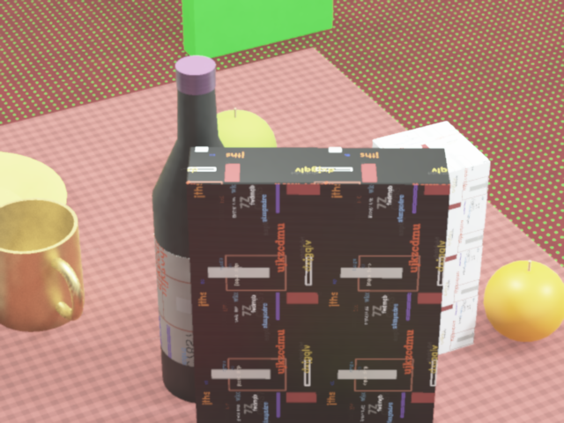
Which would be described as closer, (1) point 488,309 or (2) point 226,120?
(1) point 488,309

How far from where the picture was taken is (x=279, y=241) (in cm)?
110.9

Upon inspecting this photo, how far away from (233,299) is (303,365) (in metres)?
0.08

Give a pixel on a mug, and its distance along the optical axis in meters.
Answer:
[40, 274], 1.324 meters

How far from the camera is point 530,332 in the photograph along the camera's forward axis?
4.312ft

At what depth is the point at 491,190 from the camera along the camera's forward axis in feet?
9.60

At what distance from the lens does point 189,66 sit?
1138 mm

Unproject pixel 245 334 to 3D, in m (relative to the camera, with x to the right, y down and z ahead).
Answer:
(-0.028, 0.093, 1.158)

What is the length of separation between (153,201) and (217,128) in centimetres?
8.0

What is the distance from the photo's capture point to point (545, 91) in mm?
3242

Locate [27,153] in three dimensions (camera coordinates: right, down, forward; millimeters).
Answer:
(-266, -60, 1603)

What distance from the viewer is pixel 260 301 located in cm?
114.0

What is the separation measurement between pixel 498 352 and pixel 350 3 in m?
2.33

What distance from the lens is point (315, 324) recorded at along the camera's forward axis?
3.780ft

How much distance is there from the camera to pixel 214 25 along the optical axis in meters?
3.32

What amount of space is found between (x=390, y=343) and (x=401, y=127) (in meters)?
0.52

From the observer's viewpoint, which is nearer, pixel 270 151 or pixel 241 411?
pixel 270 151

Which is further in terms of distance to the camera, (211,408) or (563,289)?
(563,289)
